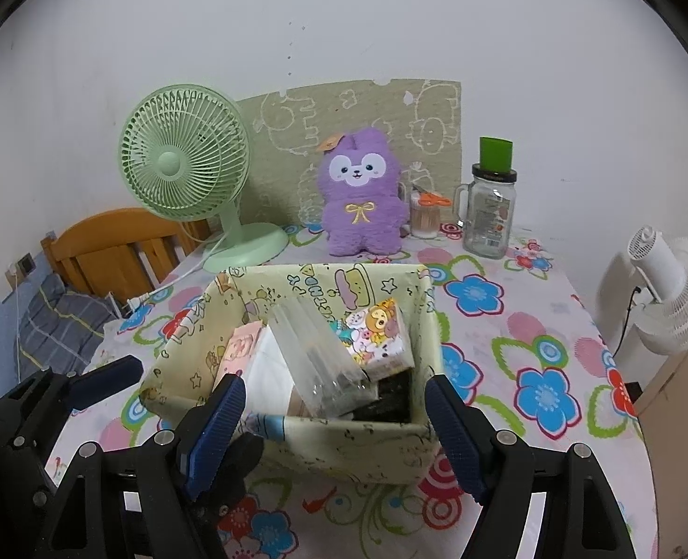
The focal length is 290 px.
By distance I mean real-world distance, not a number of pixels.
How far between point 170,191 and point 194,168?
53 mm

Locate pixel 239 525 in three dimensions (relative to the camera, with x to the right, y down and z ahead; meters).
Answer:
(-0.078, 0.185, 0.148)

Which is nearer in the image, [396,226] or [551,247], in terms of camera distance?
[396,226]

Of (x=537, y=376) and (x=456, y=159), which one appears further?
(x=456, y=159)

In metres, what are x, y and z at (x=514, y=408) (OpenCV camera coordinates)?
(0.158, 0.113, 0.210)

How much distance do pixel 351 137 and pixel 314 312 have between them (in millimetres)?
382

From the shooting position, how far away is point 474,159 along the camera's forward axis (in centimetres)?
46.7

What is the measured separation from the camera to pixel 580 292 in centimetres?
56.0

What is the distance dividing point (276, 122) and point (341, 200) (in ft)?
0.73

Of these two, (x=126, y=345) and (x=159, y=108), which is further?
(x=126, y=345)

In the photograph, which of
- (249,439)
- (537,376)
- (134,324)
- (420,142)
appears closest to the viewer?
(249,439)

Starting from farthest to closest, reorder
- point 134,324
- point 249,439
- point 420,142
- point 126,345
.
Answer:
point 420,142 > point 134,324 > point 126,345 > point 249,439

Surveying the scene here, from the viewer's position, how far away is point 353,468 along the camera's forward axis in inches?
6.03

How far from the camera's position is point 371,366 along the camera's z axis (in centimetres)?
17.1

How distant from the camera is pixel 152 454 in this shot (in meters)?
0.06

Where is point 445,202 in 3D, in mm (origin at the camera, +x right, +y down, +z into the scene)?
(158, -122, 420)

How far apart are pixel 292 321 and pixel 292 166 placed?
1.383 feet

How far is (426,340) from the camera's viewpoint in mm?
181

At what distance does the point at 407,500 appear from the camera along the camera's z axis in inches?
6.38

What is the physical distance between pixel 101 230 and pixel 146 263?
194mm

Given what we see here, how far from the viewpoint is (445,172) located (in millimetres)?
494

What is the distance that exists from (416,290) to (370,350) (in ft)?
0.28

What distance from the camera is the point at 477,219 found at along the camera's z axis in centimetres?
40.1
